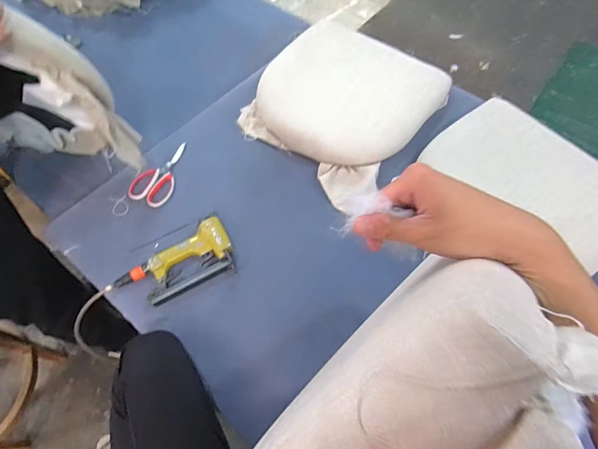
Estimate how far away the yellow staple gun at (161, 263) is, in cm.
74.7
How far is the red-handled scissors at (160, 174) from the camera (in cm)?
87.3
